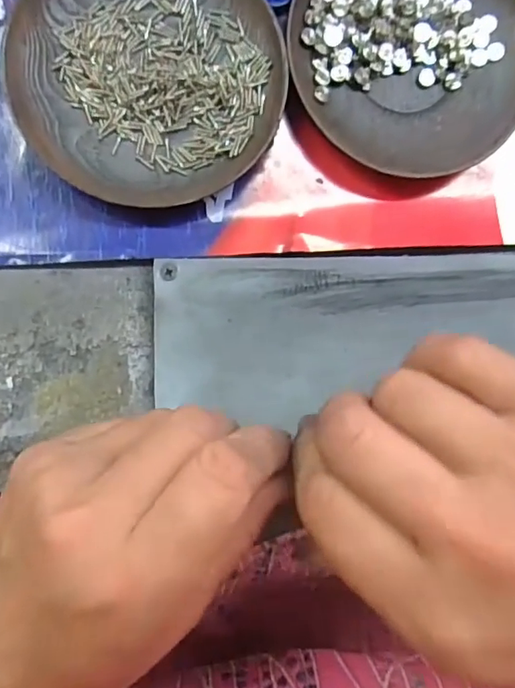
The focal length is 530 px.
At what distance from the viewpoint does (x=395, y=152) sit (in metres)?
0.24

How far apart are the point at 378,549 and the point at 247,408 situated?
0.11 metres

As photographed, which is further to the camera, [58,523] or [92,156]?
[92,156]

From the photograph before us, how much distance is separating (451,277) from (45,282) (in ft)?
0.62

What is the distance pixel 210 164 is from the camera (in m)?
0.23

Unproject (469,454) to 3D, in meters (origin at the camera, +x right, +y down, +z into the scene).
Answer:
(0.053, 0.028, 0.136)

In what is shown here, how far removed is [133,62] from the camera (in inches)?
9.05

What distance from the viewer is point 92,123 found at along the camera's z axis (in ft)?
0.75

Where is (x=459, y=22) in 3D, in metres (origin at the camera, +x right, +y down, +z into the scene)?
(0.095, -0.151, 0.246)

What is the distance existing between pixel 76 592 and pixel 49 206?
0.539 feet

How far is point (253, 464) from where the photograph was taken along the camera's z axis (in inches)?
6.08

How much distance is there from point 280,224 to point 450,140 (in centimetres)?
8.8

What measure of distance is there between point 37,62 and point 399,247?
0.592 ft

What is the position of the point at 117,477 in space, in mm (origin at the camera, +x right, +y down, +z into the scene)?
(-40, 38, 153)

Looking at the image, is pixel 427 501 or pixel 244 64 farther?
pixel 244 64

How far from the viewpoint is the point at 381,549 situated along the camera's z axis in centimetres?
13.8

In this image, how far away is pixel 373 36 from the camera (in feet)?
0.78

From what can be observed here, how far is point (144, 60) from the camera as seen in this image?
231 mm

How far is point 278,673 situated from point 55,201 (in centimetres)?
23.5

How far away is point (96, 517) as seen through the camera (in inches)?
5.71

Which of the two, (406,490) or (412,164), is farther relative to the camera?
(412,164)
